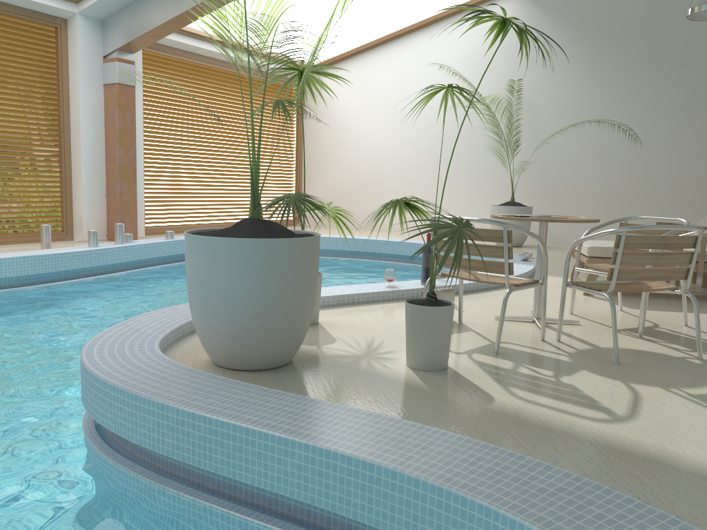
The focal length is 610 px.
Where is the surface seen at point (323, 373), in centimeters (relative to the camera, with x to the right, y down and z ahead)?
(-14, 51, 292)

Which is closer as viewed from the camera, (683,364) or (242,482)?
(242,482)

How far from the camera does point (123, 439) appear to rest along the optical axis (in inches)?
103

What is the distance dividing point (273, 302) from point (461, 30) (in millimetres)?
9480

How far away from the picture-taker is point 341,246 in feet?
31.7

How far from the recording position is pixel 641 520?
5.01 feet

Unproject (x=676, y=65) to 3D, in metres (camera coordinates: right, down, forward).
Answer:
(4.84, -2.99, 9.19)

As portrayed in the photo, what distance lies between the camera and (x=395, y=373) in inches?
116

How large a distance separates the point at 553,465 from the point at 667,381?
144 cm

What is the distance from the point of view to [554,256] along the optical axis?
27.8 feet

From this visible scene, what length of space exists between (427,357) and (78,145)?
7.12 meters

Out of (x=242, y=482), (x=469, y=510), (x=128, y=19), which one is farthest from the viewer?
(x=128, y=19)

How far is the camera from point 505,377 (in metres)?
2.92

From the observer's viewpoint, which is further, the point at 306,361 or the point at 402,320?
the point at 402,320

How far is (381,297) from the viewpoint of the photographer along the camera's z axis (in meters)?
4.77

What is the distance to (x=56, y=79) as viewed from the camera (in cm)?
846

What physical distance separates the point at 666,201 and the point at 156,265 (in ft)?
25.0

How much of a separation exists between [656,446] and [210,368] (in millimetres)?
1928

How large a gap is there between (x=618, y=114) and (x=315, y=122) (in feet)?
19.3

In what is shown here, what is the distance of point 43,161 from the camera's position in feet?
27.6

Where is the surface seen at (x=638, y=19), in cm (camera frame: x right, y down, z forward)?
(437, -377, 939)

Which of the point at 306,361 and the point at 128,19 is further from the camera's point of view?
the point at 128,19

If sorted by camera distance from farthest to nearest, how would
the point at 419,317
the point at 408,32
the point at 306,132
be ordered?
the point at 306,132 → the point at 408,32 → the point at 419,317
